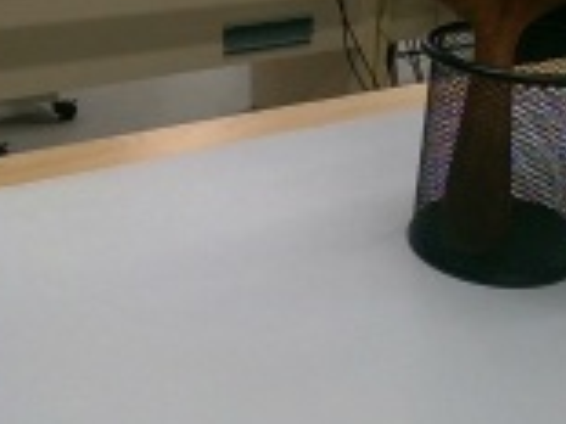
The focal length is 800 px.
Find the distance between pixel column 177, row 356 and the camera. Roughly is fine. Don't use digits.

Thirty centimetres

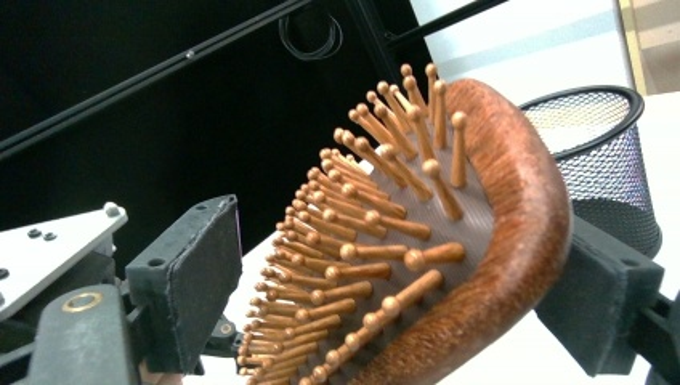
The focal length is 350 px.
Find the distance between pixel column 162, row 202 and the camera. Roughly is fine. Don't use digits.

One hundred twenty-two centimetres

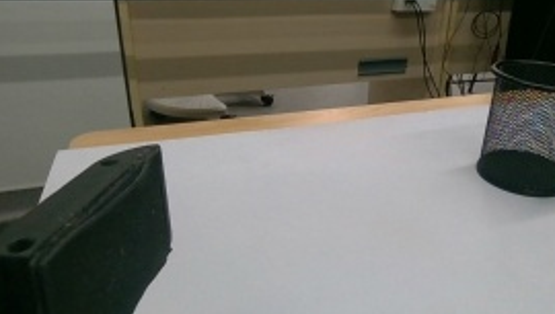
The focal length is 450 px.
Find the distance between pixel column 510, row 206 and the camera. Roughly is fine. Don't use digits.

Thirty-five centimetres

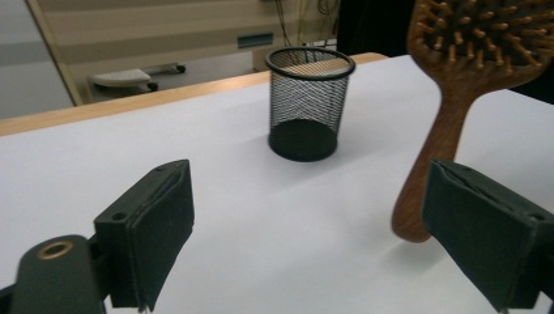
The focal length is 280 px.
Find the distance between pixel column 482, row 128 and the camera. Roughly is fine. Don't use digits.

Thirty-seven centimetres

